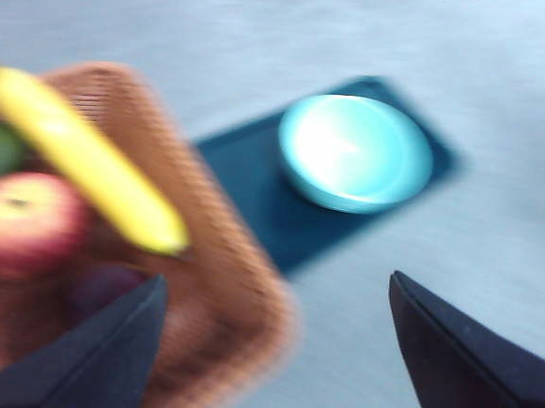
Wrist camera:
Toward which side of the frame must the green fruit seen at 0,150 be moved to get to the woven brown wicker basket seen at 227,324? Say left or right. Right
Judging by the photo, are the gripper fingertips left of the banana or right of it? Right
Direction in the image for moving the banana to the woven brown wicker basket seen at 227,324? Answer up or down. Down
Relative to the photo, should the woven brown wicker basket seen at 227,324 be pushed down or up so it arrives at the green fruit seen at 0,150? Up
